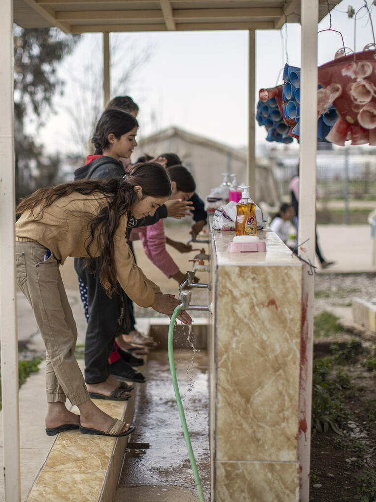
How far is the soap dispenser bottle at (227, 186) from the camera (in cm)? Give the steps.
Endpoints: (230, 174), (229, 201)
Actual size ≈ 20.1 cm
Size in pixels = √((230 - 229)² + (201 - 174)²) = 27 px
Focal length ≈ 660 px
Depth = focal length · actual size / size in pixels = 660 · 20.1 / 27 = 491.3 cm
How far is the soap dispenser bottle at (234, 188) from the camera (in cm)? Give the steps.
Endpoints: (236, 174), (234, 202)
Actual size ≈ 19.0 cm
Size in pixels = √((236 - 234)² + (202 - 174)²) = 28 px
Depth = focal length · actual size / size in pixels = 660 · 19.0 / 28 = 447.9 cm
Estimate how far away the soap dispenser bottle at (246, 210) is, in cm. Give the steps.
Endpoints: (246, 185), (246, 235)
Actual size ≈ 25.5 cm
Size in pixels = 235 - 185 = 50 px
Depth = focal length · actual size / size in pixels = 660 · 25.5 / 50 = 336.6 cm
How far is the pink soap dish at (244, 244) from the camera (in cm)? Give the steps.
Endpoints: (228, 243), (265, 243)
Actual size ≈ 14.8 cm
Size in pixels = 265 - 228 = 37 px
Depth = focal length · actual size / size in pixels = 660 · 14.8 / 37 = 264.0 cm
